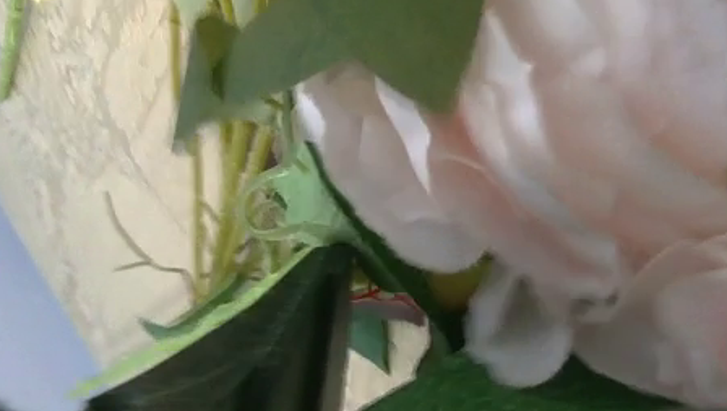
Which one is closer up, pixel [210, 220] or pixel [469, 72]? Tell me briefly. That would be pixel [469, 72].
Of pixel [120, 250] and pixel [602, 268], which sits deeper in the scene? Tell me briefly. My answer is pixel [120, 250].
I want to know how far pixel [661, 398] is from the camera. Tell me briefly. The depth is 7.9 cm.
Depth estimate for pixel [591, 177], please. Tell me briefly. Estimated at 8.3 cm.
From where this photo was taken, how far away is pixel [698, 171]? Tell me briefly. Its depth is about 8.1 cm.
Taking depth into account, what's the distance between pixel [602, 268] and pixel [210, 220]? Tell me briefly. Around 17.5 cm.
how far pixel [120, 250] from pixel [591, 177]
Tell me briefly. approx 28.1 cm
